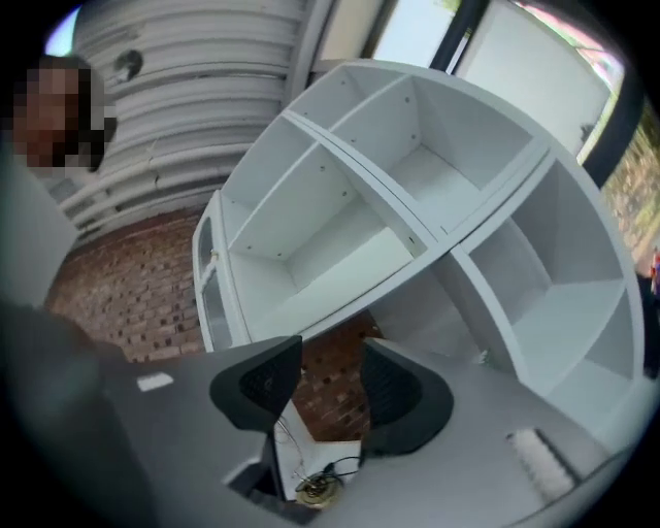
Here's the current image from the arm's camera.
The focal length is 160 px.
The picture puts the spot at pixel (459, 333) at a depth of 492 mm.
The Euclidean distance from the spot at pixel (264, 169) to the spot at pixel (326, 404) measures 1062 mm.
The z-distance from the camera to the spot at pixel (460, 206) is 333 mm.
